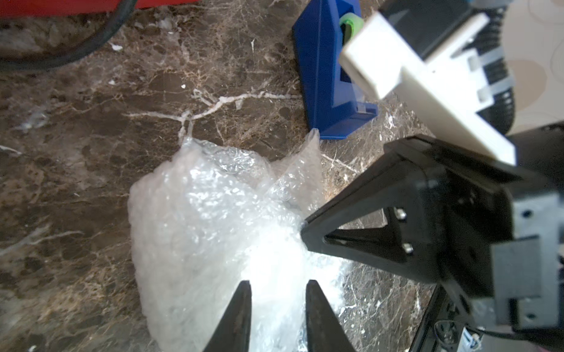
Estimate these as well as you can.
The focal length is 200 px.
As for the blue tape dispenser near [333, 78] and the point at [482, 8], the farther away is the blue tape dispenser near [333, 78].
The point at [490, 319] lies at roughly 9.0 centimeters from the camera.
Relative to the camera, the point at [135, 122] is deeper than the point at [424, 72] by 7.8 centimeters.
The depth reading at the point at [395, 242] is 13.6 centimeters.
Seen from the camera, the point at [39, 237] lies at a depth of 13.1 centimeters.
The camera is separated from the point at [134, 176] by 16.3 centimeters.
